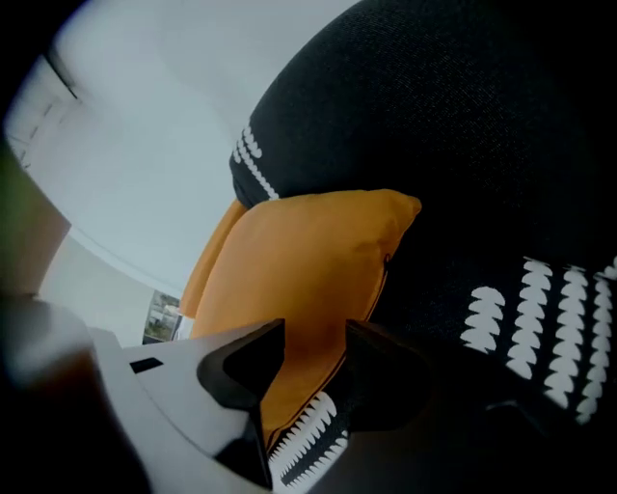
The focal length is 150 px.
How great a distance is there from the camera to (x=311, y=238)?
0.472 ft

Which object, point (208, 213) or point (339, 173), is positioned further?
point (208, 213)

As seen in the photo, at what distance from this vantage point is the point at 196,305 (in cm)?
45.1

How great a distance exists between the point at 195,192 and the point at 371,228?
4.143 feet

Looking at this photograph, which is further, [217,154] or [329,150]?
[217,154]

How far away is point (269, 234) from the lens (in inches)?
6.75

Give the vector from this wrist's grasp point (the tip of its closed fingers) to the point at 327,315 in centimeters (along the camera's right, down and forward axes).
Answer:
(2.0, 0.6, 1.2)

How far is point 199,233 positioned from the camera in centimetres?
101.9

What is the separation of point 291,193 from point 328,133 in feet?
0.51

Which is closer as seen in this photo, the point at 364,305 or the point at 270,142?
the point at 364,305

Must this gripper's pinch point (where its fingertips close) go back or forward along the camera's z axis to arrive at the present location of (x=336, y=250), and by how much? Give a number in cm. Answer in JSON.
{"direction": "forward", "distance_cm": 2.4}

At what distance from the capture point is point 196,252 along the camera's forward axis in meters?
1.03

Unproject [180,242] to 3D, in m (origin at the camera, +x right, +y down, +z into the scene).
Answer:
(-1.061, -0.044, 0.942)

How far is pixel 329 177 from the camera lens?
0.20 m

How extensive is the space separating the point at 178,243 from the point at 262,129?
123.6 cm

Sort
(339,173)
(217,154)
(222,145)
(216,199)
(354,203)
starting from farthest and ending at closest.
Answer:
1. (216,199)
2. (217,154)
3. (222,145)
4. (339,173)
5. (354,203)

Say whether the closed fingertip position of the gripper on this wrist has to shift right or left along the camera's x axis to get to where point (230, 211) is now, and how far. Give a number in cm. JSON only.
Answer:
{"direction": "left", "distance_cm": 30.3}

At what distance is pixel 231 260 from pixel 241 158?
293mm

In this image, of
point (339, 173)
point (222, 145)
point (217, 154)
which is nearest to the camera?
point (339, 173)

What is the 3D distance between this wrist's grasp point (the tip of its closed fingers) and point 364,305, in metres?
0.05

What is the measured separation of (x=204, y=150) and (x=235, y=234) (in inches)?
22.12

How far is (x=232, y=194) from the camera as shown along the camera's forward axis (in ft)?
3.03

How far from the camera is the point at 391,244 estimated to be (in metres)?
0.13

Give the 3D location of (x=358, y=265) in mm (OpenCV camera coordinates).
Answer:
(41, 16, 124)

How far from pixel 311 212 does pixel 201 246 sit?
1279 mm

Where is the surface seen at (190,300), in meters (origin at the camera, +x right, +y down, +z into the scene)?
(-0.471, 0.204, 0.449)

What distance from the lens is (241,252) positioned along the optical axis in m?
0.19
